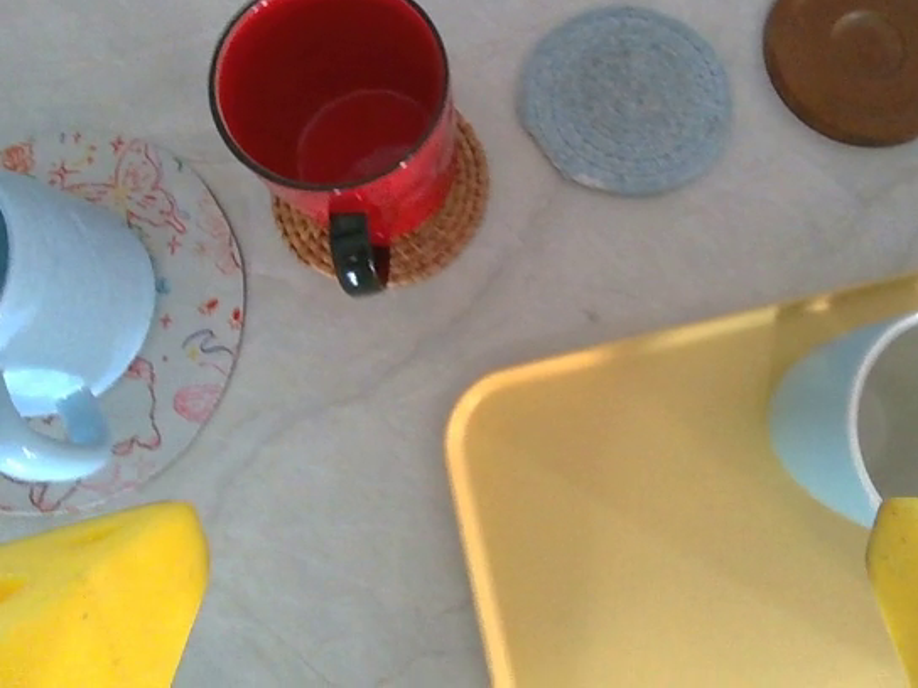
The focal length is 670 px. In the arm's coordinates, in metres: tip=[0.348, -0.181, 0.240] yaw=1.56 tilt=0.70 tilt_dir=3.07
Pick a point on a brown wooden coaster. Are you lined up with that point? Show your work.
Brown wooden coaster: at (436, 241)
Going straight down, the gripper lands at: (512, 476)
Offset right in the image: about -0.036 m
Offset up in the image: about 0.111 m
Image right, in the arm's axes = (cos(yaw), sin(yaw)) = (cos(1.56), sin(1.56)) = (0.011, 1.000)
Image up, in the arm's axes = (-sin(yaw), cos(yaw)) = (-1.000, 0.011)
Move = offset right * image right + offset up * image up = -0.036 * (0.011, 1.000) + 0.111 * (-1.000, 0.011) = (-0.111, -0.035) m
New position = tip + move = (0.348, -0.181) + (-0.111, -0.035) = (0.237, -0.216) m
Length of the move = sqrt((-0.111)^2 + (-0.035)^2) = 0.116 m
Lined up (within 0.02 m)? 0.116 >= 0.02, so no
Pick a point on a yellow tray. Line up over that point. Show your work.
Yellow tray: at (647, 548)
Going straight down, the gripper lands at: (512, 476)
Offset right in the image: about 0.061 m
Offset up in the image: about -0.032 m
Image right, in the arm's axes = (cos(yaw), sin(yaw)) = (cos(1.56), sin(1.56)) = (0.011, 1.000)
Image up, in the arm's axes = (-sin(yaw), cos(yaw)) = (-1.000, 0.011)
Move = offset right * image right + offset up * image up = 0.061 * (0.011, 1.000) + (-0.032) * (-1.000, 0.011) = (0.033, 0.061) m
New position = tip + move = (0.348, -0.181) + (0.033, 0.061) = (0.381, -0.120) m
Length of the move = sqrt(0.033^2 + 0.061^2) = 0.069 m
Lined up already (within 0.02 m)? 0.069 >= 0.02, so no
